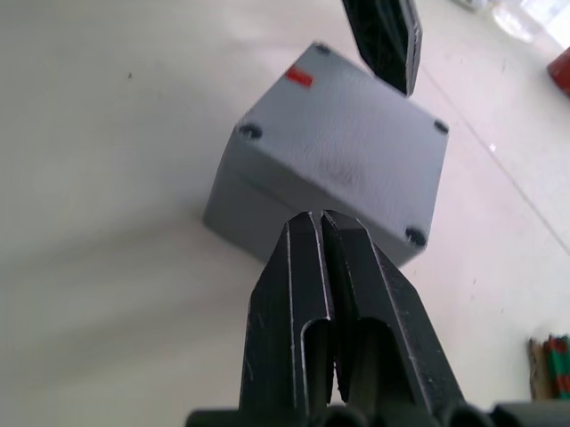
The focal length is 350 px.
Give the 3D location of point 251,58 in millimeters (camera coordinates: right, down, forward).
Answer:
(-20, -98, 220)

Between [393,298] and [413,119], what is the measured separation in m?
0.10

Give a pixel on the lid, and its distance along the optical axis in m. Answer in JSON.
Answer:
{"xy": [343, 151], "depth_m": 0.122}

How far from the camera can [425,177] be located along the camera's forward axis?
0.427 feet

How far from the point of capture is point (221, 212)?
0.14 m

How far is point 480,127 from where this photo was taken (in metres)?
0.28

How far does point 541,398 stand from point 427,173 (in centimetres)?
13.1

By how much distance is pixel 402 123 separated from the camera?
142mm

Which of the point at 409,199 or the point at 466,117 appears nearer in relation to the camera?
the point at 409,199

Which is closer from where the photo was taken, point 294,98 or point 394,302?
point 394,302

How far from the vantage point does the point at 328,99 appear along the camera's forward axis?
0.14 m

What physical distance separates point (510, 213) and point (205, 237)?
8.24 inches

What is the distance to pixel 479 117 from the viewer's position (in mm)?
293

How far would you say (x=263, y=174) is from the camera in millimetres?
116

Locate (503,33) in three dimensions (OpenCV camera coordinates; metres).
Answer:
(0.276, -0.228, 0.438)

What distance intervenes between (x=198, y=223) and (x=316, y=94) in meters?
0.07

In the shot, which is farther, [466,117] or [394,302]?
[466,117]

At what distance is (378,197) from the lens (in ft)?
0.38
